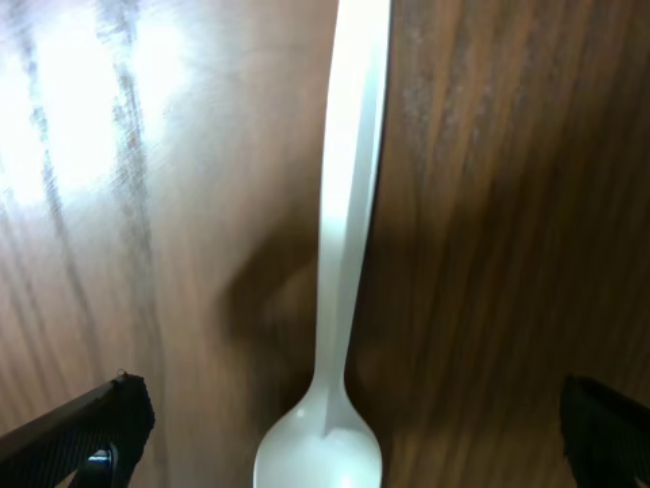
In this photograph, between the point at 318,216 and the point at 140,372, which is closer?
the point at 318,216

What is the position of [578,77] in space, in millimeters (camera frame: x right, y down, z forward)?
(54, -35, 90)

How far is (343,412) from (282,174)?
0.233 ft

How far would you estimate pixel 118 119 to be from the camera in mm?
97

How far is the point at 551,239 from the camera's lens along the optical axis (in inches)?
4.14

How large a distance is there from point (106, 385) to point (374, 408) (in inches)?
2.98

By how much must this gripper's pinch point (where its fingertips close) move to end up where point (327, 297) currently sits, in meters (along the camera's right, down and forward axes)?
(-0.004, -0.020, 0.017)

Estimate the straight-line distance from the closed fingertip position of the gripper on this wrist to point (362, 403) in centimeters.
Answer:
3.8

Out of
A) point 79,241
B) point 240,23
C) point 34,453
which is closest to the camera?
point 34,453

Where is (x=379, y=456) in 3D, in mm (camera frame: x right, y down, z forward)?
(17, 64, 132)

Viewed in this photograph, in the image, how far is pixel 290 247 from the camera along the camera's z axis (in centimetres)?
10.9

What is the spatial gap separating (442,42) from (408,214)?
3.8 centimetres

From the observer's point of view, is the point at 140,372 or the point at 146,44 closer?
the point at 146,44

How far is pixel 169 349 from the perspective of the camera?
0.405 ft

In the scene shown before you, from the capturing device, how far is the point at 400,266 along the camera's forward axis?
0.110 metres

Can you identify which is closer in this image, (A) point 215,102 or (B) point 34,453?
(B) point 34,453

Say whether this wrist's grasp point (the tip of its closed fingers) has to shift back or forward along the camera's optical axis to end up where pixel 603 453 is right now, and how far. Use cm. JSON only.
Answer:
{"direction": "back", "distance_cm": 1.8}

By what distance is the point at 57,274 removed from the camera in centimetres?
11.4

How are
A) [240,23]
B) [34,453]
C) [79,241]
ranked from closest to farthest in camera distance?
[34,453]
[240,23]
[79,241]

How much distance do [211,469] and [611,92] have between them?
155 millimetres

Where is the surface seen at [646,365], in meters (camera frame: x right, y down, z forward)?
(0.094, 0.035, 0.122)

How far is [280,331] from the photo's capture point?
120mm

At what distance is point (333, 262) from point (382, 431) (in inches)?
2.47

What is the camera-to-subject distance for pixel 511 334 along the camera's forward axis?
4.65 inches

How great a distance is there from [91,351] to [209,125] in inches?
2.90

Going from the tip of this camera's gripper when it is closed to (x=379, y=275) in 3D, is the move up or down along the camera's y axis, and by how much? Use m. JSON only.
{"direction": "up", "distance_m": 0.026}

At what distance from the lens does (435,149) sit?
97 millimetres
